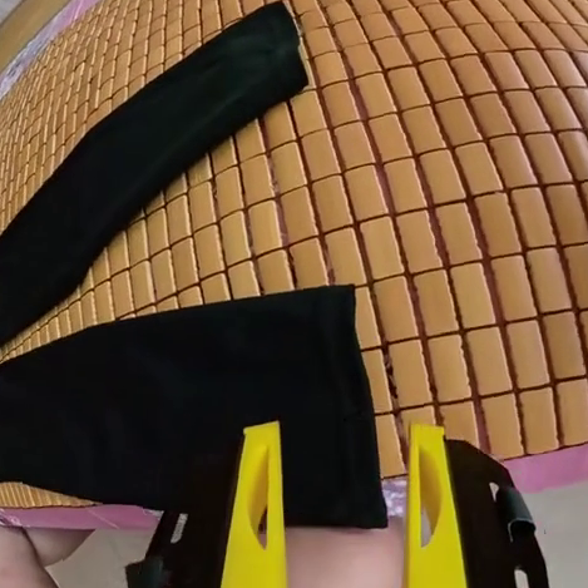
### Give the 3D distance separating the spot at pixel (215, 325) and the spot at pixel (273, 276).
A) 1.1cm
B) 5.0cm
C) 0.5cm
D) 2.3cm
B

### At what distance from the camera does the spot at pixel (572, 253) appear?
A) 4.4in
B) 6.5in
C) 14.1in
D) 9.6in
B

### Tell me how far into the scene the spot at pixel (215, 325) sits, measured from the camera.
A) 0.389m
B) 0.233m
B

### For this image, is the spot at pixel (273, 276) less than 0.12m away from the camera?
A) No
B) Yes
A

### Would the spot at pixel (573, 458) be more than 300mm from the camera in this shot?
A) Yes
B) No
B

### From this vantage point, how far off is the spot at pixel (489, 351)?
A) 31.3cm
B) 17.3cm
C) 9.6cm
B

